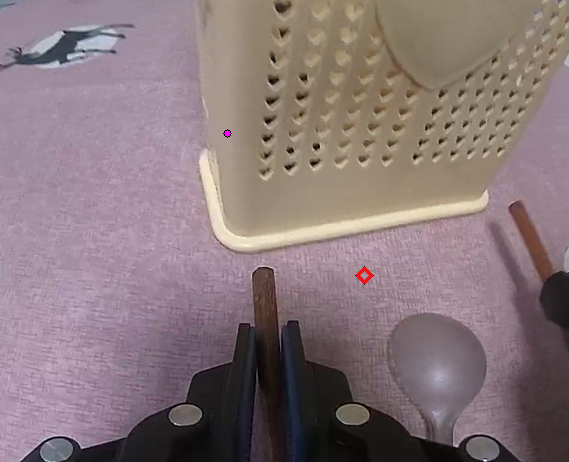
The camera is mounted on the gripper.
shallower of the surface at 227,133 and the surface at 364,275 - The surface at 227,133.
